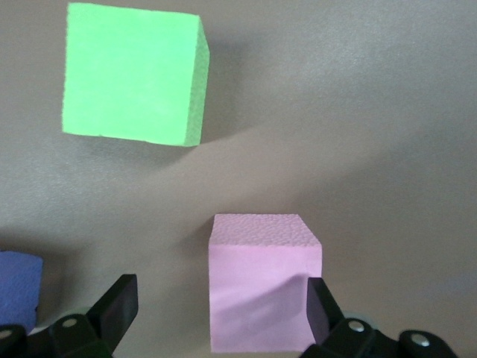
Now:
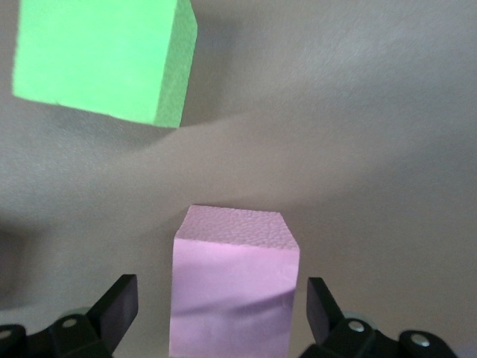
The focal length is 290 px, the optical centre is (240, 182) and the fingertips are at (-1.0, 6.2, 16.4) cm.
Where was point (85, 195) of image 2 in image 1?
[118, 213]
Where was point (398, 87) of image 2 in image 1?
[397, 89]
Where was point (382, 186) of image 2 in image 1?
[391, 181]
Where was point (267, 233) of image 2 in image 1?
[290, 234]
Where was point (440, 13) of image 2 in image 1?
[429, 19]
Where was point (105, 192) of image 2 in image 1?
[136, 209]
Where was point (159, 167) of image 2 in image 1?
[184, 182]
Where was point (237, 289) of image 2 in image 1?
[268, 287]
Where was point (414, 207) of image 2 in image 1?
[422, 199]
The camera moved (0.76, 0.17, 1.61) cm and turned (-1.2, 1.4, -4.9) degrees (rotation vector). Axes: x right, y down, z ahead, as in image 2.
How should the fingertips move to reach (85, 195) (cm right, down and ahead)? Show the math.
Same point in image 1: (118, 213)
Lens distortion: small
Without the rotation = (118, 213) rotated by (1.2, -1.4, 4.9) degrees = (108, 196)
Parallax in x = 108 - 85 = 23 px
Pixels from centre = 108 - 240 = -132 px
Depth = (focal length · move right - pixels from centre · move ahead) / parallax = (290 · 0.76 - (-132) · 1.61) / 23 = (220.4 - (-212.52)) / 23 = 432.92 / 23 = 18.8 cm
Right of the camera ≈ -10.2 cm
Down from the camera ≈ 0.9 cm
Offset = (right, down, depth) - fingertips = (-10.2, 0.9, 18.8) - (-1.0, 6.2, 16.4) = (-9.2, -5.3, 2.4) cm
Is that point where the fingertips would close? no
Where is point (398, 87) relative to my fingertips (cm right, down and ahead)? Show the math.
Same point in image 1: (397, 89)
Lens distortion: small
Without the rotation = (397, 89) rotated by (1.2, -1.4, 4.9) degrees = (396, 97)
Parallax in y = 97 - 87 = 10 px
Pixels from centre = 97 - 182 = -85 px
Depth = (focal length · move down - pixels from centre · move ahead) / parallax = (290 · 0.17 - (-85) · 1.61) / 10 = (49.3 - (-136.85)) / 10 = 186.15 / 10 = 18.6 cm
Right of the camera = (x - centre x) · depth / focal length = (398 - 240) · 18.6 / 290 = 10.1 cm
Down from the camera = (y - centre y) · depth / focal length = (87 - 182) · 18.6 / 290 = -6.1 cm
Offset = (right, down, depth) - fingertips = (10.1, -6.1, 18.6) - (-1.0, 6.2, 16.4) = (11.1, -12.3, 2.2) cm
Is that point where the fingertips would close? no
